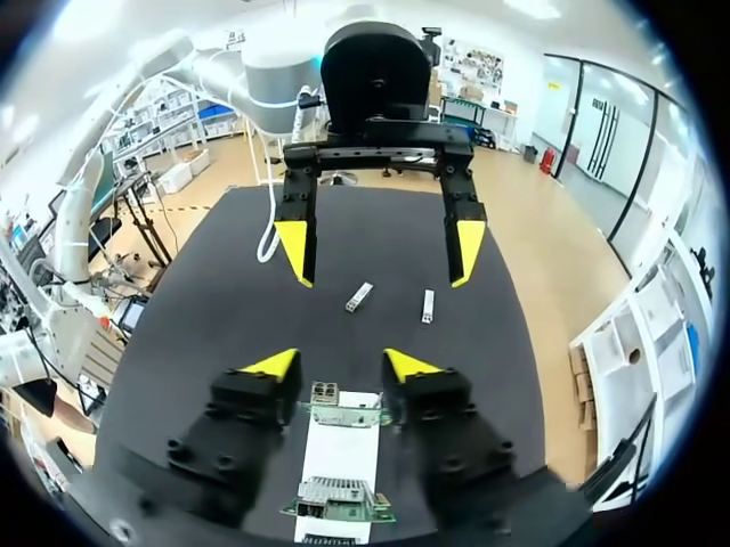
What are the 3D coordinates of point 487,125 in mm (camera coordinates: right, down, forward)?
(2631, -2649, 3449)

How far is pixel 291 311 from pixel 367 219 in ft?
0.838

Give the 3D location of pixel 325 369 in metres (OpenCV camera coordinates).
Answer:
(-0.030, 0.134, 0.286)

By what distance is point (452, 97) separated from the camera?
294.0 centimetres

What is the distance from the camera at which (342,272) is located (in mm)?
397

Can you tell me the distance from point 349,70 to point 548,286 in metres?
1.889

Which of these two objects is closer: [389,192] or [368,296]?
[368,296]

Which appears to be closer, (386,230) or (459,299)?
(459,299)

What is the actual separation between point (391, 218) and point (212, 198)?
2.237 metres

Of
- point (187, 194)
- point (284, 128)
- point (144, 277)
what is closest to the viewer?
point (284, 128)

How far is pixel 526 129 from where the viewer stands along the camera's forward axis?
3290mm

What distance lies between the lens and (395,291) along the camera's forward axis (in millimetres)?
372

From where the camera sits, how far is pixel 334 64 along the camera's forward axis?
0.101 meters

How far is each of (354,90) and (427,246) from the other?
1.176 feet

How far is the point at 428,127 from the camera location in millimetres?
143

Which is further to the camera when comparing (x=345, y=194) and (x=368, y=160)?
(x=345, y=194)

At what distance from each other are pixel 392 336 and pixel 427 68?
1.005 ft

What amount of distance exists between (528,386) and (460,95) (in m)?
4.677

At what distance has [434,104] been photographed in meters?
2.803

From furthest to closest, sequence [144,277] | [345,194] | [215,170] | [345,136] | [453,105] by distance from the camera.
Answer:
1. [453,105]
2. [215,170]
3. [144,277]
4. [345,194]
5. [345,136]

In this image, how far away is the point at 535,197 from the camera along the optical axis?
2188 millimetres

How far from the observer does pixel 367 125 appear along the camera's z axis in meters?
0.150

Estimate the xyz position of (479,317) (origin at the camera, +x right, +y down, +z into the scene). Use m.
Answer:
(0.205, 0.082, 0.333)
